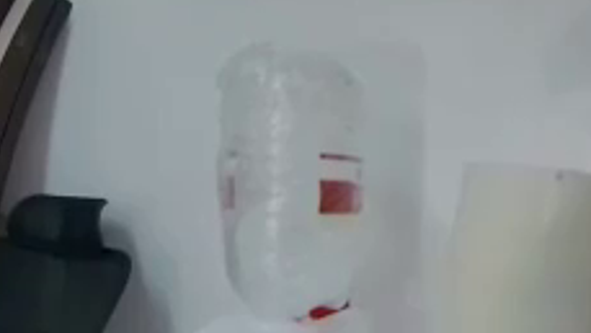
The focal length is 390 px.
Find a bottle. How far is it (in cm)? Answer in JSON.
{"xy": [290, 109], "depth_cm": 61.1}
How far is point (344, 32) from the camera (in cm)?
105.3
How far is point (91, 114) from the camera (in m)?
1.155
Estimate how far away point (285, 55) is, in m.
0.615
